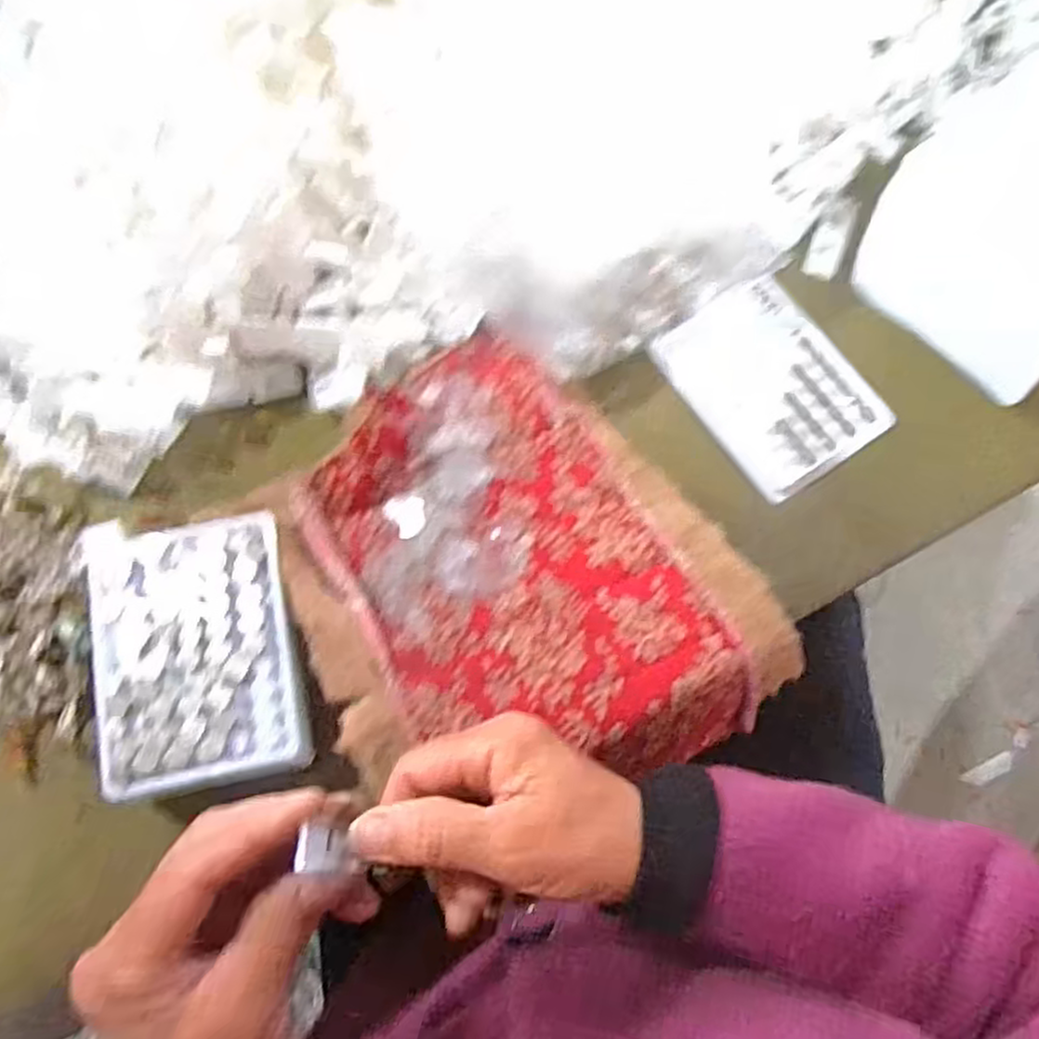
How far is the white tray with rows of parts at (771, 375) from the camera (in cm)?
45.5
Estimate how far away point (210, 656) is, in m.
0.38
